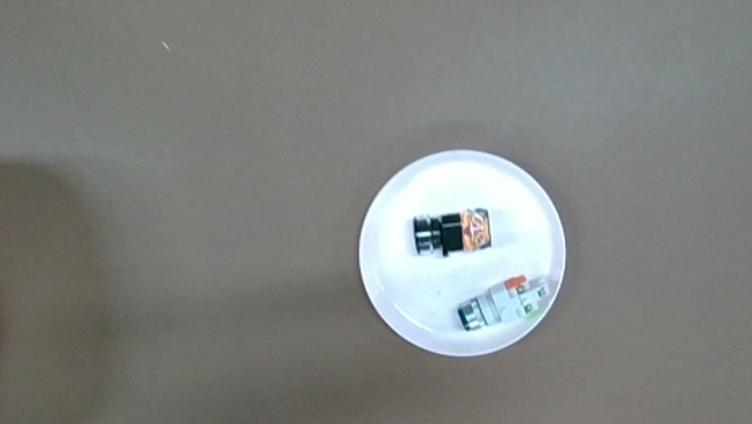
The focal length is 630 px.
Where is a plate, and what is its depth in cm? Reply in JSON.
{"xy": [417, 290], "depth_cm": 57.6}
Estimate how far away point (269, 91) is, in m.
0.550
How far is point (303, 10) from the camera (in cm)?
53.7
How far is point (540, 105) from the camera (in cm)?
55.1
